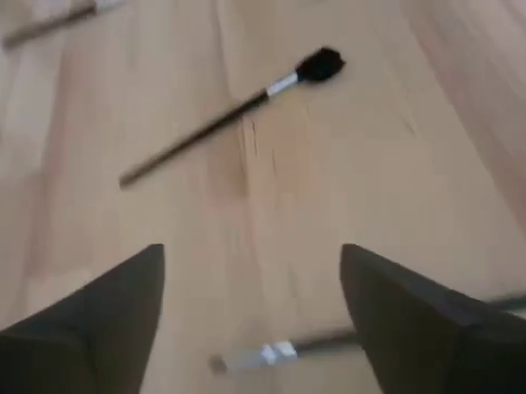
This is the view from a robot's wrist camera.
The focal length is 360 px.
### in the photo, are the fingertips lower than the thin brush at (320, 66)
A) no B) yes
B

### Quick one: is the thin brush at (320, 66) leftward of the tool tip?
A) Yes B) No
B

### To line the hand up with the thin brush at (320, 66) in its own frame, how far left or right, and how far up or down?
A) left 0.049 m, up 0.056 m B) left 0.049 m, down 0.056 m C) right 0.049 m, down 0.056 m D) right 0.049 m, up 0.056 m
D

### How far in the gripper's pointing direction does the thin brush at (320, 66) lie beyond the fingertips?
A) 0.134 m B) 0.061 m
A

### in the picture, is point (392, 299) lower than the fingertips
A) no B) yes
B

